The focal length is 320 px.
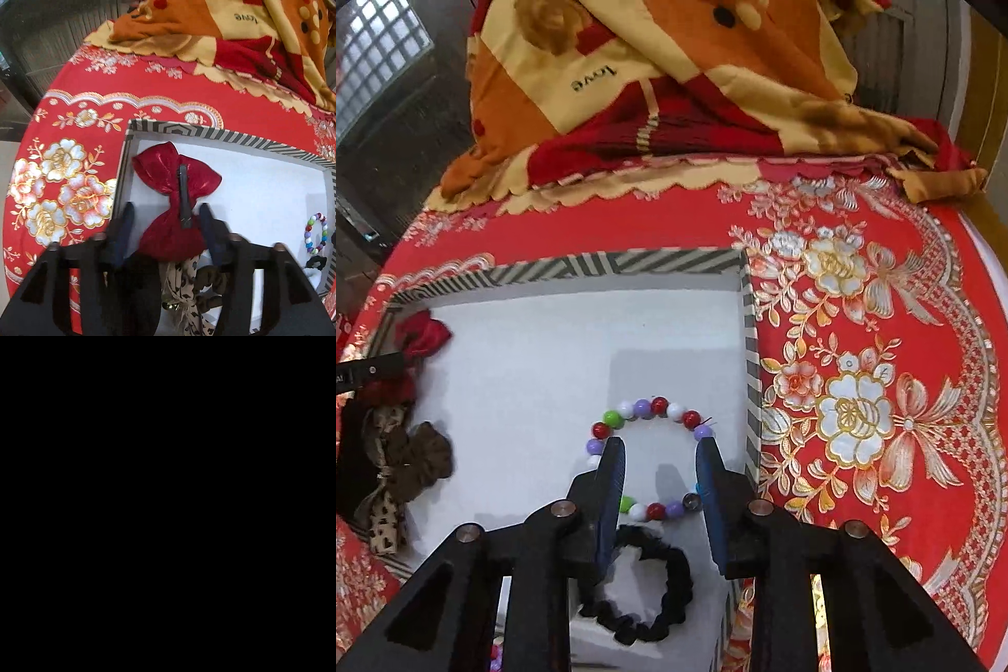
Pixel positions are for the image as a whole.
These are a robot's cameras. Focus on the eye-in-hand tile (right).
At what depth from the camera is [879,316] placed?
178mm

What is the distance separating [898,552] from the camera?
4.26 inches

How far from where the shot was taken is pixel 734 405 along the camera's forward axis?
164mm

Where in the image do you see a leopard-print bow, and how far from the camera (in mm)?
(393, 465), 161 mm

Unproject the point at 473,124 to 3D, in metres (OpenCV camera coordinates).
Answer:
(-0.280, -0.321, 0.322)

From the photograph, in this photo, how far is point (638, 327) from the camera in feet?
0.65

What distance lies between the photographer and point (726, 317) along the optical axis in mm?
191

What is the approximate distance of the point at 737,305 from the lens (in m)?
0.19

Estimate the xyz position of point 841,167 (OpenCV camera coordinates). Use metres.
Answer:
(0.167, -0.169, 0.250)

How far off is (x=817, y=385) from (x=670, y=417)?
8.4cm

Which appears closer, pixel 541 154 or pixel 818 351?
pixel 818 351

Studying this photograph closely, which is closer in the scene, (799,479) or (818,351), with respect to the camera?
(799,479)

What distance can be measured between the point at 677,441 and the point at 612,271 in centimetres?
11.0

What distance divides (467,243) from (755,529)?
14.89 inches

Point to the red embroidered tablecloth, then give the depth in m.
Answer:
(859, 414), 0.151 m

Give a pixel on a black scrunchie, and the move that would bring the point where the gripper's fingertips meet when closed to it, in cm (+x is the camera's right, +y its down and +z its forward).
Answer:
[647, 589], offset (-0.5, 7.7, -0.3)

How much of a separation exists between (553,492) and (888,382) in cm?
20.5

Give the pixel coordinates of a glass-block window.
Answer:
(368,63)

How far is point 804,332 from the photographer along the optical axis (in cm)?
18.1

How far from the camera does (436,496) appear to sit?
0.16 metres

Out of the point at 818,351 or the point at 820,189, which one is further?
the point at 820,189
